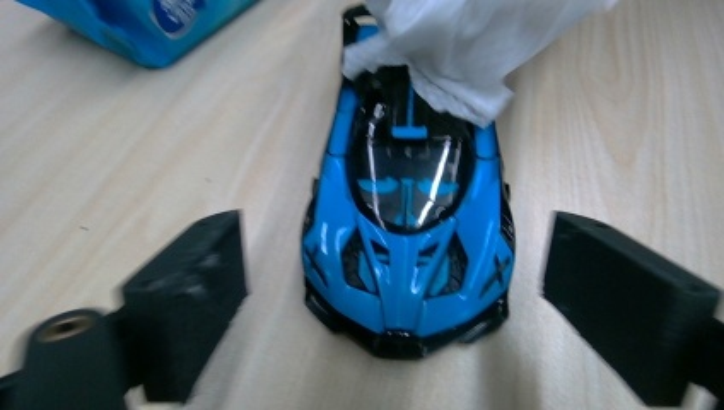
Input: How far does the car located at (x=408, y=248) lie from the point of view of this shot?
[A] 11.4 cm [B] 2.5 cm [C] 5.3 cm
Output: [A] 11.4 cm
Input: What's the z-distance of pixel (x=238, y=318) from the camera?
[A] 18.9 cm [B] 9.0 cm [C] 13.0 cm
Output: [C] 13.0 cm
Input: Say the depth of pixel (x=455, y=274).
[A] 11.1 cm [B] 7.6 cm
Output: [A] 11.1 cm
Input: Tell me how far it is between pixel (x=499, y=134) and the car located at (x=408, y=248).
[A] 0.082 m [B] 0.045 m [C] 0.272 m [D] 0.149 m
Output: [A] 0.082 m
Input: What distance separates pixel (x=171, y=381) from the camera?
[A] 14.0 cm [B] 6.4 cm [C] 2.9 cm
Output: [B] 6.4 cm
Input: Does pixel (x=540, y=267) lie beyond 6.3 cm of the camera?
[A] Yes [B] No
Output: [A] Yes
